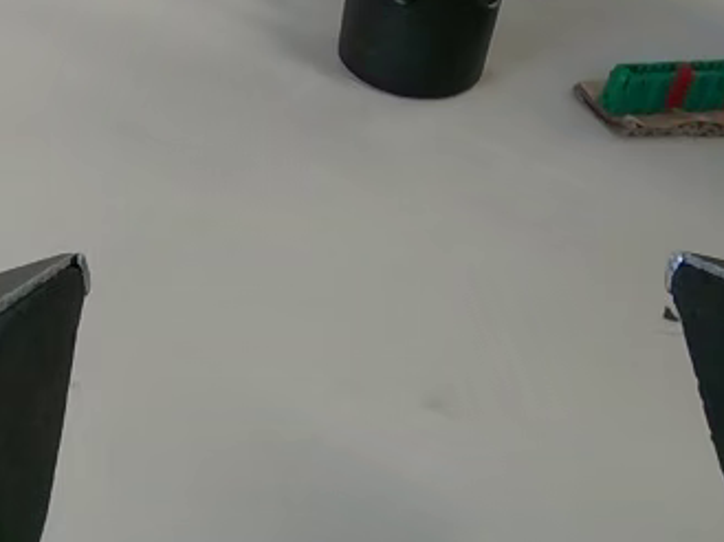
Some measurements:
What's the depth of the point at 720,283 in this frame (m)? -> 0.092 m, roughly.
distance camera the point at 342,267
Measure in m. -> Estimated at 0.209 m.
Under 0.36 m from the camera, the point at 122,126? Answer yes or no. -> yes
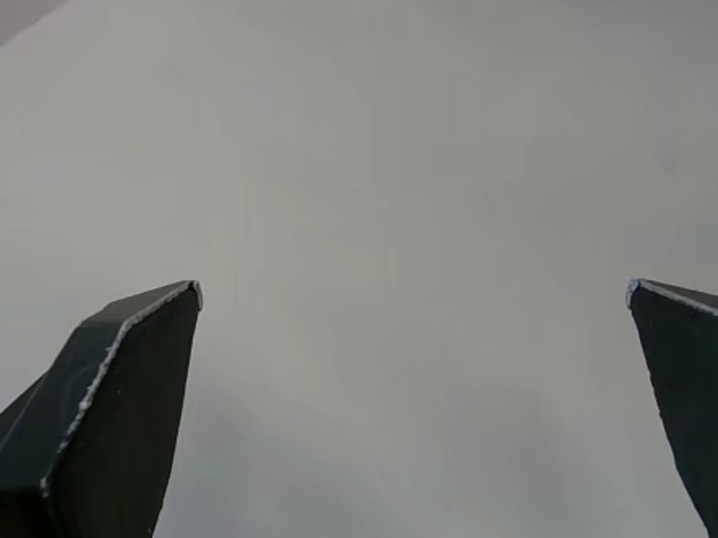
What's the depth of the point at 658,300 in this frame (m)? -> 0.092 m, roughly.
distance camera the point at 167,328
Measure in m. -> Estimated at 0.087 m.
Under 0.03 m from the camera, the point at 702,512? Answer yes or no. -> no
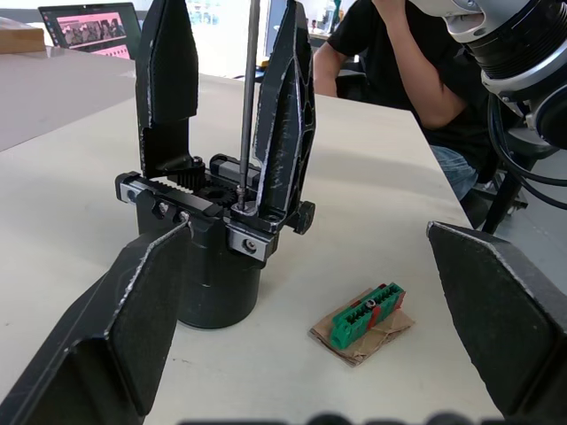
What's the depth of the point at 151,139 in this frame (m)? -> 0.150 m, roughly.
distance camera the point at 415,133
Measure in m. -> Estimated at 0.499 m.
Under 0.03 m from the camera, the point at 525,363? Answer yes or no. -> no
